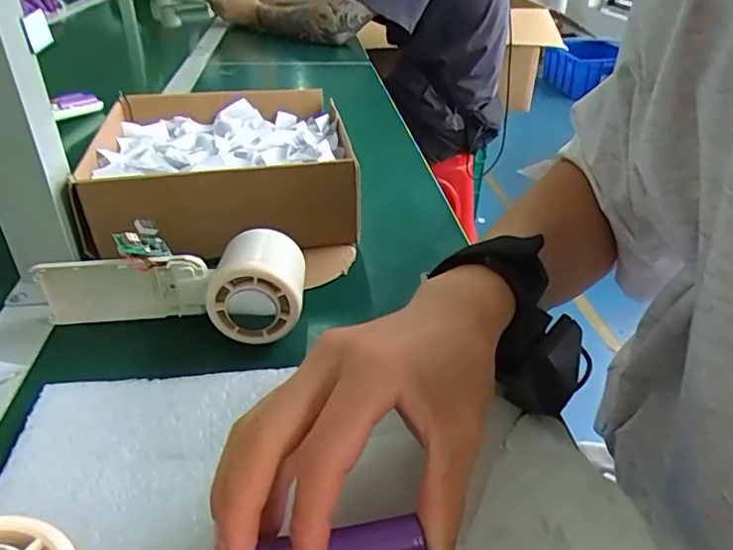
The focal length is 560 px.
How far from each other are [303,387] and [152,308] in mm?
196

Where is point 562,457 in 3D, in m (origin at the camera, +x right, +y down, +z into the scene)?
(0.094, 0.088, 0.267)

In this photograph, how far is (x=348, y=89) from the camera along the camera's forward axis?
1035mm

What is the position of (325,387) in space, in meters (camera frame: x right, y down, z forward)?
(-0.015, 0.041, 0.202)

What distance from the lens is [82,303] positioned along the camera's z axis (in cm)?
35.4

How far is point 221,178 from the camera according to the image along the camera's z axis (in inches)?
15.38

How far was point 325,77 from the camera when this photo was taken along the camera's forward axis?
3.336 ft

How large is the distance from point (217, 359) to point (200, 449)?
0.07 meters

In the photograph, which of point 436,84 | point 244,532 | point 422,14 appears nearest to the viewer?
point 244,532

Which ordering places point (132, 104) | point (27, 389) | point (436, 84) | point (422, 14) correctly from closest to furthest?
point (27, 389) → point (132, 104) → point (422, 14) → point (436, 84)

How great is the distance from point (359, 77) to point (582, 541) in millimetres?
962

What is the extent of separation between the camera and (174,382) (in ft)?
1.00

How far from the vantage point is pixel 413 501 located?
0.876 feet

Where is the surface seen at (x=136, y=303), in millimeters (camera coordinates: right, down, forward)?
(-149, 18, 360)

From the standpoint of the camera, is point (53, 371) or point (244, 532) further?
point (53, 371)

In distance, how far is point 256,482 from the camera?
0.19 m

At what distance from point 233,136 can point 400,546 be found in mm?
382

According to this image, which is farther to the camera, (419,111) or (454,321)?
(419,111)

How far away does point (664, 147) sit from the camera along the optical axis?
26.1cm

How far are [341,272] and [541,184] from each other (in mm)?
156

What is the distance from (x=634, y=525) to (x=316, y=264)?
0.27 metres

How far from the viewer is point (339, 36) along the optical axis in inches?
44.98
